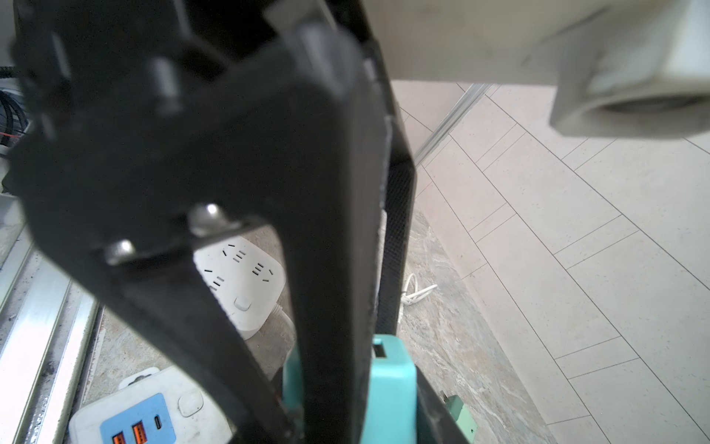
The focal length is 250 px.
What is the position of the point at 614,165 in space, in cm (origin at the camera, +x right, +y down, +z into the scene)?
(55.1, -14.0, 50.5)

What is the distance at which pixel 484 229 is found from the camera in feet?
2.256

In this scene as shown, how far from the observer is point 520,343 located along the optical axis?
23.16 inches

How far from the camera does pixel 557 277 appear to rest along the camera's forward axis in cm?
55.5

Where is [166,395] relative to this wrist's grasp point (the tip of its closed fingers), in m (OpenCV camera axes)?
(-0.129, 0.058, 0.091)

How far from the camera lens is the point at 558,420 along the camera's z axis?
519mm

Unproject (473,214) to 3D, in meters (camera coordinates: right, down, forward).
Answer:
(0.378, -0.066, 0.715)

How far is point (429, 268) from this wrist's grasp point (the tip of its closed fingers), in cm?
55.8

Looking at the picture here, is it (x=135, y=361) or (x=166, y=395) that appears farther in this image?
(x=135, y=361)

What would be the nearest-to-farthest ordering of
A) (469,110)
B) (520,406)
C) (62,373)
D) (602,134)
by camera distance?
(602,134), (62,373), (520,406), (469,110)

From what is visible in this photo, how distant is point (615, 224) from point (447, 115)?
495 millimetres

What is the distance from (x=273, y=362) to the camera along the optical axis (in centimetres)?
27.1

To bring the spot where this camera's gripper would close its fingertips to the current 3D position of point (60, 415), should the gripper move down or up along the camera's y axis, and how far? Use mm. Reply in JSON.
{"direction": "down", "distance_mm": 62}

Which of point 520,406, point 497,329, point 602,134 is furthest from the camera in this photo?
point 497,329

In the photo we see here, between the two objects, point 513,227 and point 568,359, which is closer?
point 568,359

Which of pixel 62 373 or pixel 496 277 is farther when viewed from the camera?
pixel 496 277

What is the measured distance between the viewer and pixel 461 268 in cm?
72.3

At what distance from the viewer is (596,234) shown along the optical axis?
51.5 cm

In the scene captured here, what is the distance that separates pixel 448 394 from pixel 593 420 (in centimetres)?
34.4

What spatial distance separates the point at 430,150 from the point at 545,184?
0.355 m

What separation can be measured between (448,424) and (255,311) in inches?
9.07

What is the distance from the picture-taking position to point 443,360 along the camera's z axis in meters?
0.437

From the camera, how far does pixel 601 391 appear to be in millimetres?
479

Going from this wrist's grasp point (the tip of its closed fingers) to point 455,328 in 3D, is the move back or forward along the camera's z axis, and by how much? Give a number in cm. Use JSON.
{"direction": "forward", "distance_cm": 42.6}

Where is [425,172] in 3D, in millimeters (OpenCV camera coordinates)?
(288, -216, 866)

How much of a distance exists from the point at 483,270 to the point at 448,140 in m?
0.406

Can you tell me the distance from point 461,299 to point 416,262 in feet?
0.490
